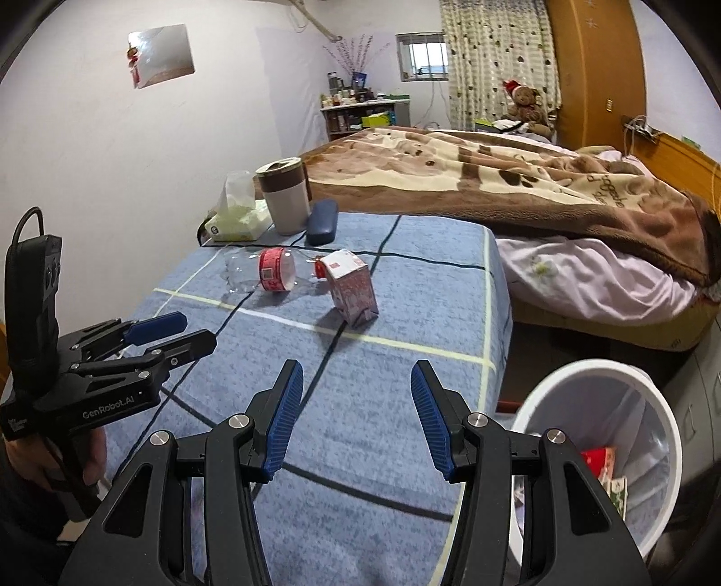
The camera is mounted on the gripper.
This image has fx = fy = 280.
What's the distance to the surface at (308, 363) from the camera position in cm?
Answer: 28.4
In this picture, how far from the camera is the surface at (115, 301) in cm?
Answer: 97.6
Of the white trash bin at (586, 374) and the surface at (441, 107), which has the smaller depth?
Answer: white trash bin at (586, 374)
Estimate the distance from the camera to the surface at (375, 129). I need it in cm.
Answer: 153.6
